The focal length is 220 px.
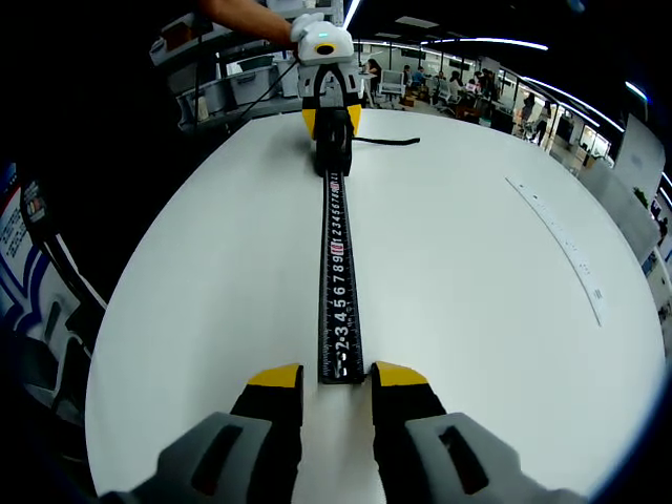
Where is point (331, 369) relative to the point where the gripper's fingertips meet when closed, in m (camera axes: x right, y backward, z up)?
(-0.008, 0.013, 0.001)

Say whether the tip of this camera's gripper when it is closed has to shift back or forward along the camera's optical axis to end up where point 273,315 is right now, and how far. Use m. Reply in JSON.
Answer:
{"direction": "forward", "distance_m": 0.024}

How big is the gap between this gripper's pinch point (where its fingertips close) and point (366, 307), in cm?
4.2

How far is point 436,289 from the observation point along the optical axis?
160 millimetres

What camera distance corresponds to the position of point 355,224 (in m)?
0.210

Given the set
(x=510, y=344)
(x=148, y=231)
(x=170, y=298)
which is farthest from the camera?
(x=148, y=231)

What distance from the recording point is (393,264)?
177 millimetres

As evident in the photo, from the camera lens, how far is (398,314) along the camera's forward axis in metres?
0.148

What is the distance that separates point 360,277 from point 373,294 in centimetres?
1.7

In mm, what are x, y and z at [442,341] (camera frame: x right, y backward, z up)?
(70, -133, -56)

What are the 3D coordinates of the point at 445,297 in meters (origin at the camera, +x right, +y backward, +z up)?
(0.081, -0.155, -0.029)

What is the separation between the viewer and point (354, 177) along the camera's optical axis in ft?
0.883

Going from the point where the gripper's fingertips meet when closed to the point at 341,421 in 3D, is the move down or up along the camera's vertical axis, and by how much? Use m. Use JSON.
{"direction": "down", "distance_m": 0.031}

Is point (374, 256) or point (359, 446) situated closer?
point (359, 446)

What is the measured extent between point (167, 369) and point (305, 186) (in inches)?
9.47

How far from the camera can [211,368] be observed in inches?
4.77

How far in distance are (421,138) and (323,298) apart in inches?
16.16

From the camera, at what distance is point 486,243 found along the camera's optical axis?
192mm

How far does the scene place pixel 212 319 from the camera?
146 mm

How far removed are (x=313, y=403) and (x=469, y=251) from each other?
0.182m

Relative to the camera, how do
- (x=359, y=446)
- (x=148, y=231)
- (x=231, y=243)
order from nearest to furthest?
(x=359, y=446)
(x=231, y=243)
(x=148, y=231)

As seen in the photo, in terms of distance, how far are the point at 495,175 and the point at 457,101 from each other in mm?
4774

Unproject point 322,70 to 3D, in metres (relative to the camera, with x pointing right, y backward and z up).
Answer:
(-0.024, -0.242, 0.280)

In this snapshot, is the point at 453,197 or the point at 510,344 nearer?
the point at 510,344

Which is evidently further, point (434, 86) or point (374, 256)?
point (434, 86)

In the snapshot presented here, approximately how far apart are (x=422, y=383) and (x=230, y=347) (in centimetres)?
12.3

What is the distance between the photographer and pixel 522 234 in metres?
0.201
